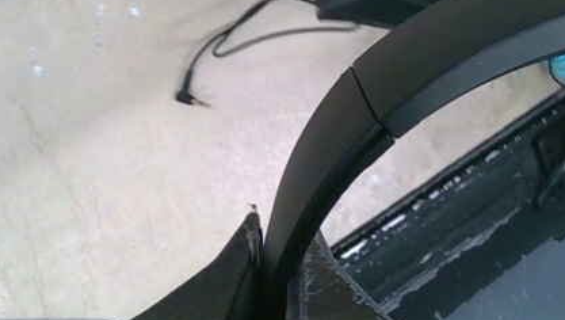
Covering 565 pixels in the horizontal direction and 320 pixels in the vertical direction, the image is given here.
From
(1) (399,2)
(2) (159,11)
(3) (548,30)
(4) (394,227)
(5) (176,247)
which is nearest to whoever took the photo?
(3) (548,30)

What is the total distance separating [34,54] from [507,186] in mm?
408

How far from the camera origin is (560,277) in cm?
57.4

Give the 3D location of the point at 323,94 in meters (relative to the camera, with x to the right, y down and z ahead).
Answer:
(0.032, -0.051, 0.451)

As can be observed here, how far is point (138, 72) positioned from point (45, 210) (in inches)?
4.29

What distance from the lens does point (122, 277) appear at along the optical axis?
421 mm

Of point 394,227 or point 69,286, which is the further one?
point 394,227

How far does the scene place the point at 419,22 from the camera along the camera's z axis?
0.317 feet

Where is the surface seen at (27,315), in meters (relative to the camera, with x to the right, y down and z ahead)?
(-0.168, 0.102, 0.402)

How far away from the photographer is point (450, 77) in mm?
82

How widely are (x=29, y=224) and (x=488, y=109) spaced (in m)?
0.382

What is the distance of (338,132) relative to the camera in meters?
0.095

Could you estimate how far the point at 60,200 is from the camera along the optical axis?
1.296ft

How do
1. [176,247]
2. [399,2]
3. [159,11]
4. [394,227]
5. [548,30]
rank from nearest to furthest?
[548,30]
[399,2]
[159,11]
[176,247]
[394,227]

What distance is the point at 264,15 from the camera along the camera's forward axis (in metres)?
0.422

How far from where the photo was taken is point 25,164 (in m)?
0.383

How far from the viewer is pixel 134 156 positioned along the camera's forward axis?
0.407m

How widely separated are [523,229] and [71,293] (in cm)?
39.7

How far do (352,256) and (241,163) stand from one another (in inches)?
4.99

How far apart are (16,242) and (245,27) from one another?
20.9 centimetres

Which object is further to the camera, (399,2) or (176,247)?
(176,247)

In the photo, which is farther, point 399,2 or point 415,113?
point 399,2

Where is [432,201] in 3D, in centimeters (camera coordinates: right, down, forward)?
(13.2, 3.6, 50.4)
